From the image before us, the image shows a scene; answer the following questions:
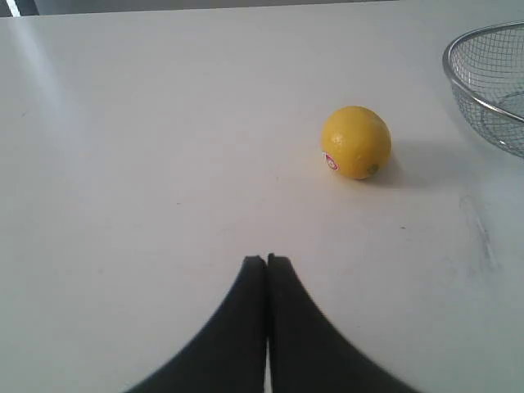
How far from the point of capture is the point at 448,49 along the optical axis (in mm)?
368

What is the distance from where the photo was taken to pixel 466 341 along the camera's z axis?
237 millimetres

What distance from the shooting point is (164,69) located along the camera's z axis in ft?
1.676

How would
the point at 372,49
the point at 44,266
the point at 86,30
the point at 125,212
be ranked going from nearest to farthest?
the point at 44,266 < the point at 125,212 < the point at 372,49 < the point at 86,30

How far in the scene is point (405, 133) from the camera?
396 mm

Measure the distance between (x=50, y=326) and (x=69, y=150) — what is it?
0.609 feet

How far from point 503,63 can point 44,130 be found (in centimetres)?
48.2

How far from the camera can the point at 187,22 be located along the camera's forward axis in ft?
2.093

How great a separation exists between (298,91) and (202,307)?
11.28 inches

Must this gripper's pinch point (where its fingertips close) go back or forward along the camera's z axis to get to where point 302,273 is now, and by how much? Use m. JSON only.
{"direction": "forward", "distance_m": 0.153}

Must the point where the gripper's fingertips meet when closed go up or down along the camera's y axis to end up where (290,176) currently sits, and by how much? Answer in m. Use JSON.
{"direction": "up", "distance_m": 0.033}

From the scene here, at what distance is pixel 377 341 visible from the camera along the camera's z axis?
0.237 meters

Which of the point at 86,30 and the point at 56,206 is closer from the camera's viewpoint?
the point at 56,206

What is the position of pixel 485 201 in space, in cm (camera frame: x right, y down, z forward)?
(17.9, 1.8, 32.4)

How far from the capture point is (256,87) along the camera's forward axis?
1.551ft

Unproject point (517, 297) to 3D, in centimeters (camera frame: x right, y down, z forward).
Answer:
(16.3, 7.6, 25.8)

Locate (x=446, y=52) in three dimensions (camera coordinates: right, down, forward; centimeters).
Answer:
(16.7, -11.3, 36.6)

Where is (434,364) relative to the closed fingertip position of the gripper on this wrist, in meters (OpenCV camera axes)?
(0.095, 0.072, 0.107)

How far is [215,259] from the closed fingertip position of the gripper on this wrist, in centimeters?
16.8

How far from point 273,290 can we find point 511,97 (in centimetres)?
43.6

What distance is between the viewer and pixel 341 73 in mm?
496

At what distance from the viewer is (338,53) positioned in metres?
0.539

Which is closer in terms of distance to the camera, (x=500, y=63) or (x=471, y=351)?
(x=471, y=351)

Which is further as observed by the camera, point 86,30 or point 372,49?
point 86,30

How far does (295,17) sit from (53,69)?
36.1cm

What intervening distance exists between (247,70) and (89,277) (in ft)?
1.062

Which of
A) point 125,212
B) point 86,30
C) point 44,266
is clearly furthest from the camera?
point 86,30
